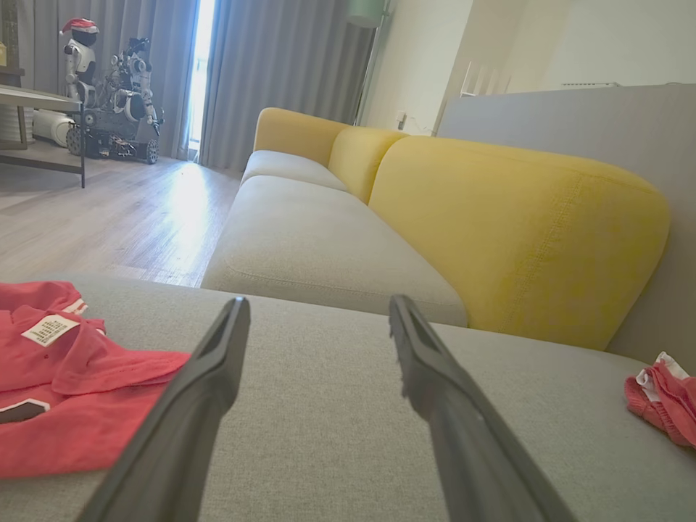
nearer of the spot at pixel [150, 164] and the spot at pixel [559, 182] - the spot at pixel [559, 182]
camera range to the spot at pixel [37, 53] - 2.83 m
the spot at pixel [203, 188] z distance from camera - 2.57 m
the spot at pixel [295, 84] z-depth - 3.43 m
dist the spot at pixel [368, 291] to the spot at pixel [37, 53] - 3.95 m
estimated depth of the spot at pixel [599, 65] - 1.34 m
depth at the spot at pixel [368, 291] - 0.71 m
